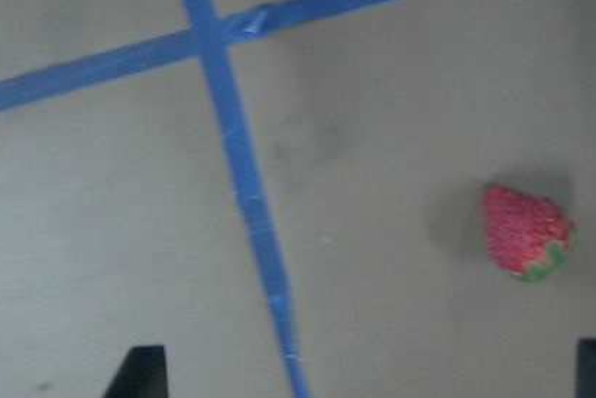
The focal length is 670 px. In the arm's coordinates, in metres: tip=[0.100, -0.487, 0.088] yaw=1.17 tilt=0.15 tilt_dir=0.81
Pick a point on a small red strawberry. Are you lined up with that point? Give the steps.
Small red strawberry: pixel (531, 235)
Where the gripper would land: (316, 231)
Error right in the picture: about 0.073 m
Error up in the picture: about 0.003 m
Picture right, in the arm's axes = (cos(yaw), sin(yaw)) = (cos(1.17), sin(1.17)) = (0.390, 0.921)
Picture up, in the arm's axes = (-sin(yaw), cos(yaw)) = (-0.921, 0.390)
Move = error right * picture right + error up * picture up = 0.073 * (0.390, 0.921) + 0.003 * (-0.921, 0.390) = (0.026, 0.068) m
Goal = tip + move = (0.100, -0.487) + (0.026, 0.068) = (0.126, -0.419) m
Length of the move = sqrt(0.026^2 + 0.068^2) = 0.073 m
Lined up (within 0.02 m)? 0.073 >= 0.02, so no
